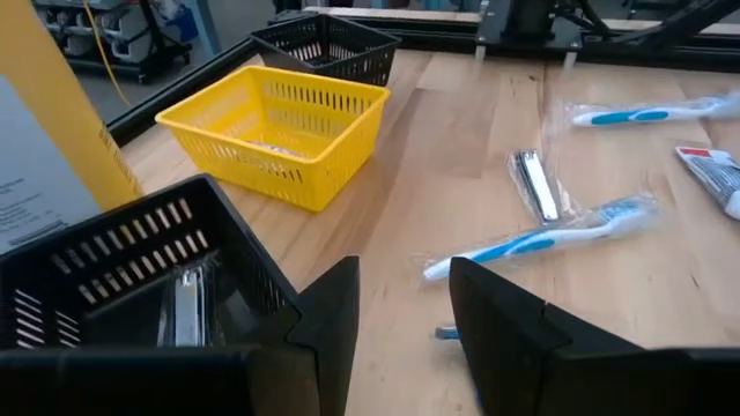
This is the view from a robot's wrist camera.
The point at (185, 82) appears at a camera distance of 42.7 centimeters.
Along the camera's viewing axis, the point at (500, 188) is 29.0 centimeters out.
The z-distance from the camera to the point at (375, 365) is 19.3 centimeters.
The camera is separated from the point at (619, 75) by 42.5 centimeters.
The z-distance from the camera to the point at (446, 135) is 35.0 centimeters.
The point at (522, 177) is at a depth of 29.4 centimeters.
